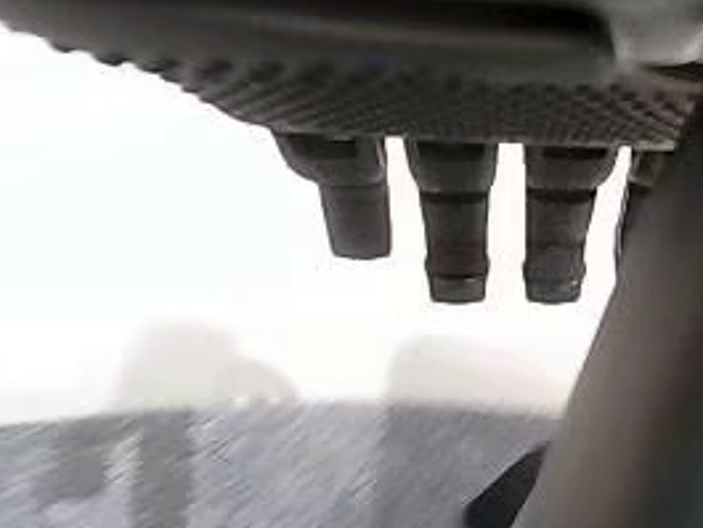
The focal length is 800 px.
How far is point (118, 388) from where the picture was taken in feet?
2.174

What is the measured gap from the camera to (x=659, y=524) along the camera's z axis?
6.0 cm

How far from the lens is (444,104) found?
0.256 ft

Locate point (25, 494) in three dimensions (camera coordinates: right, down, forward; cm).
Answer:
(-22.7, 16.5, 61.1)

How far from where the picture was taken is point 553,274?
15.5 cm

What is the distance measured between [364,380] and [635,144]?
68.6 cm

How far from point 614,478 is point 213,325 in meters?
0.663

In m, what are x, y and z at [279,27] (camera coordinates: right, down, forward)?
(-0.005, -0.018, 0.065)

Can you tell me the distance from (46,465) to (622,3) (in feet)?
2.079

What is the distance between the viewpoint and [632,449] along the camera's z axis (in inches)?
2.46

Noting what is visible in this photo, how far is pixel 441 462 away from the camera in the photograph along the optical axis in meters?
0.749

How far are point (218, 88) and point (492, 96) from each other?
0.085 ft

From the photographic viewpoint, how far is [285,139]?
0.113m

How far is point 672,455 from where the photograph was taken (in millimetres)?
59

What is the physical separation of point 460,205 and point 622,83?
70mm

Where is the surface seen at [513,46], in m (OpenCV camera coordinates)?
(0.013, -0.017, 0.063)

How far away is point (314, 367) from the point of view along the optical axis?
734 millimetres
